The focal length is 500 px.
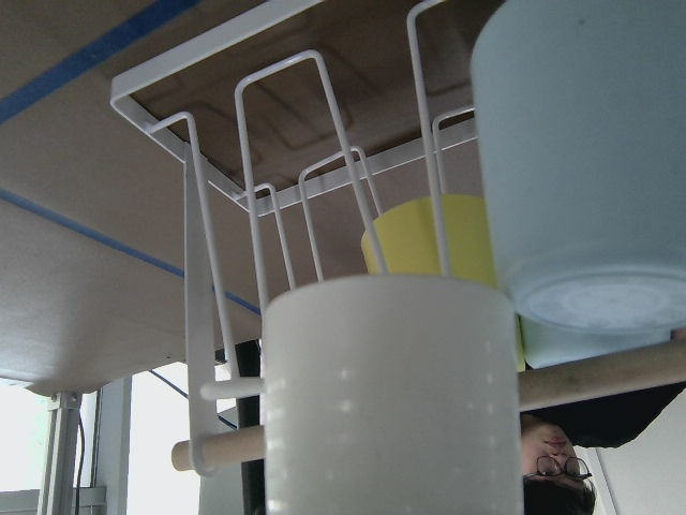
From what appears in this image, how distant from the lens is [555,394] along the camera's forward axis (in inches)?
6.77

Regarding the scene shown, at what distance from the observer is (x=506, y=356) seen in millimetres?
110

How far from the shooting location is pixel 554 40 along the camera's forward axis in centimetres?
12.7

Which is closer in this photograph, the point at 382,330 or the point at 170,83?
the point at 382,330

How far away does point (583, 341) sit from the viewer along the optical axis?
0.609 ft

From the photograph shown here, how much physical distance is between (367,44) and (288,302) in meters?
0.174

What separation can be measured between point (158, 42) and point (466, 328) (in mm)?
199

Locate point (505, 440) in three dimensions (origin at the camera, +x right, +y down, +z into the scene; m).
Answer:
(0.034, 0.039, 0.105)

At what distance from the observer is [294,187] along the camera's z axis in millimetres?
339

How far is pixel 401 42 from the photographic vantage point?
24.3 cm

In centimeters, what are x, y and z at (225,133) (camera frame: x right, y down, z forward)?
(-6.8, -7.0, 28.5)

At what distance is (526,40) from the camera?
0.134m

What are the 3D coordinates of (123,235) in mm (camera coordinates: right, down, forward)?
(-164, -15, 368)

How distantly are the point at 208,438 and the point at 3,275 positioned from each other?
28.4 centimetres

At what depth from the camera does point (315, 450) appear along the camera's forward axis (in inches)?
3.90

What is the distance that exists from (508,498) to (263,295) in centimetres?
12.1

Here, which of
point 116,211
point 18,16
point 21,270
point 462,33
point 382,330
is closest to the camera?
point 382,330

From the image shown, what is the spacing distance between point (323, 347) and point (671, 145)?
0.088m

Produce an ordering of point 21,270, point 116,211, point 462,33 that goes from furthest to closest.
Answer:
point 21,270, point 116,211, point 462,33

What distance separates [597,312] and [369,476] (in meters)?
0.080

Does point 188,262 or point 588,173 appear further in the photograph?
point 188,262

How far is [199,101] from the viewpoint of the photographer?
0.260 meters

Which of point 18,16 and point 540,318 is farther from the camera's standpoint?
point 18,16
